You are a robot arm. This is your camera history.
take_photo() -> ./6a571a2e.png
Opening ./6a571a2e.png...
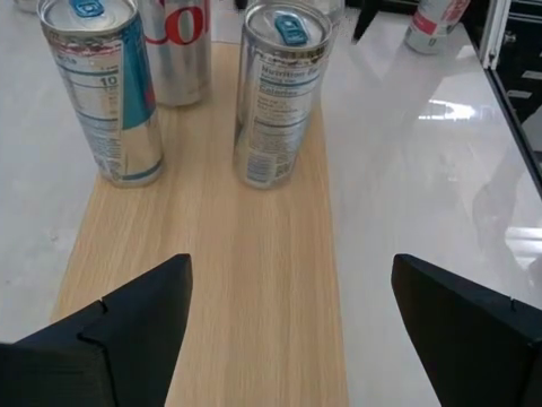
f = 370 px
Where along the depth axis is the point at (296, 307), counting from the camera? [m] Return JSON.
{"result_m": 0.289}

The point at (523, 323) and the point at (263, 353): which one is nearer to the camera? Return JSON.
{"result": "point at (523, 323)"}

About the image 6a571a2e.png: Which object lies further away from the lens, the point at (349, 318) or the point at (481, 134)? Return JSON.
{"result": "point at (481, 134)"}

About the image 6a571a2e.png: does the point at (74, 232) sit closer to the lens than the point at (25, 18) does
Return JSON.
{"result": true}

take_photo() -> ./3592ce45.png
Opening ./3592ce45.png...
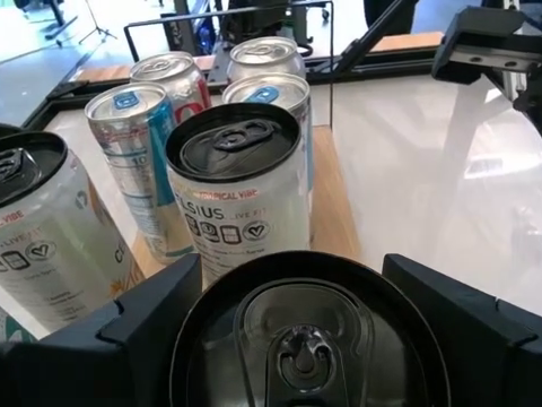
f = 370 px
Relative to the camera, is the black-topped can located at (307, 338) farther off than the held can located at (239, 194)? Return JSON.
{"result": false}

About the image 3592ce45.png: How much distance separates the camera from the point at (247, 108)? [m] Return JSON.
{"result_m": 0.167}

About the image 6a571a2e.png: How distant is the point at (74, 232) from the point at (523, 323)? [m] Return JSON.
{"result_m": 0.351}

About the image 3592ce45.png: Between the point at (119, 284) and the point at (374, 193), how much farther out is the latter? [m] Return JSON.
{"result_m": 0.235}

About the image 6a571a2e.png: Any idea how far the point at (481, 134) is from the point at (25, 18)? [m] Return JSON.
{"result_m": 0.646}

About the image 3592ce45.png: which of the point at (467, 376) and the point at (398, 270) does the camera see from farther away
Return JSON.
{"result": "point at (398, 270)"}

